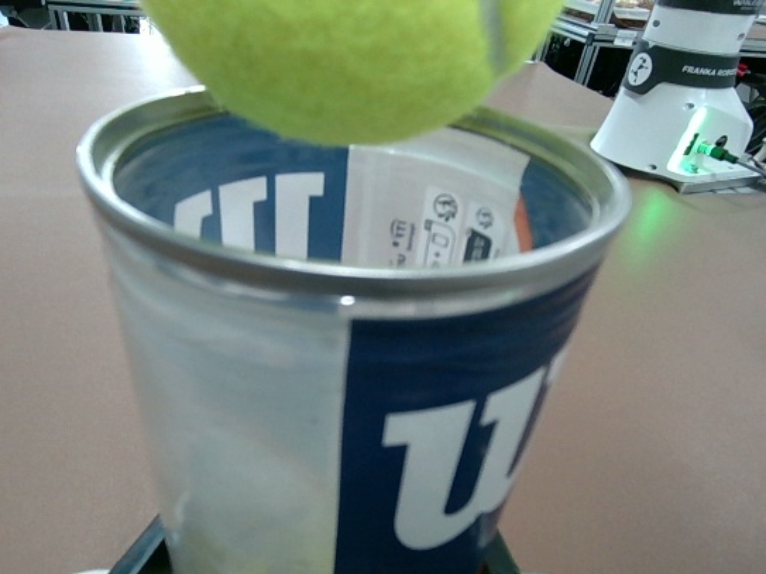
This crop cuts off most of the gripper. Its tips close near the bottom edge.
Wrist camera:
[request] In this image, is the tennis ball less than 300 mm from the tips of the fingers? Reply YES or NO.
[reply] YES
[request] How far from the tips of my gripper is the can? Measure in millimetres. Reply in plain English.
[reply] The can lies roughly 113 mm from the fingertips.
